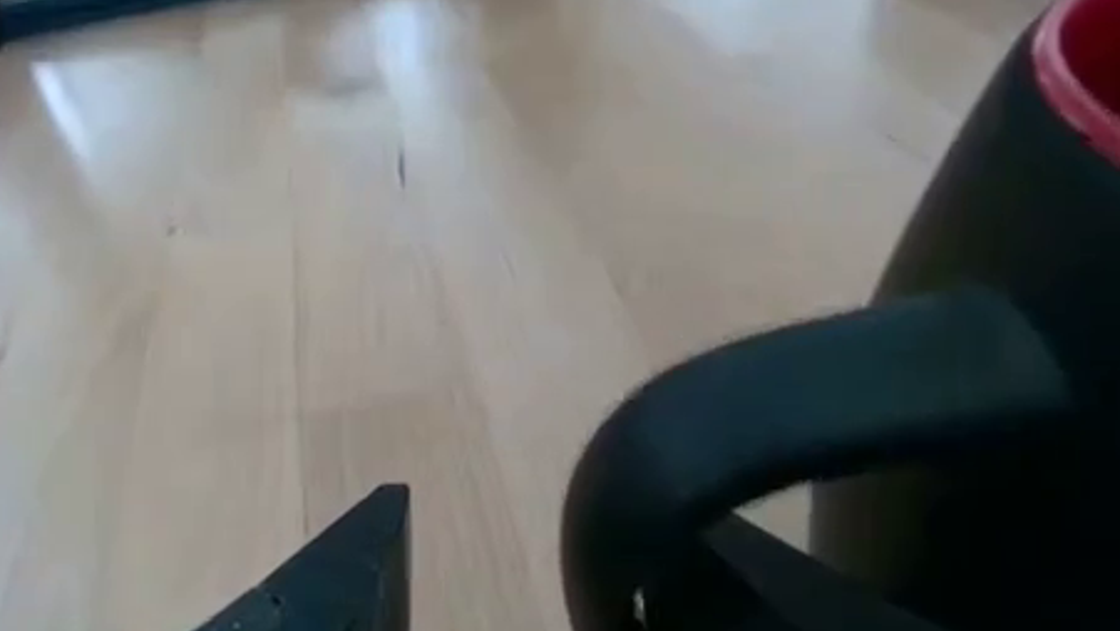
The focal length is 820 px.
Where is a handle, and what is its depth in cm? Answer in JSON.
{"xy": [867, 388], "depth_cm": 6.6}
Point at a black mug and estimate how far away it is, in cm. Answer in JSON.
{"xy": [999, 411], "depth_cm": 6.4}
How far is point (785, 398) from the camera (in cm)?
6.7
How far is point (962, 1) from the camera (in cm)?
35.2
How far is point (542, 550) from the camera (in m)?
0.176
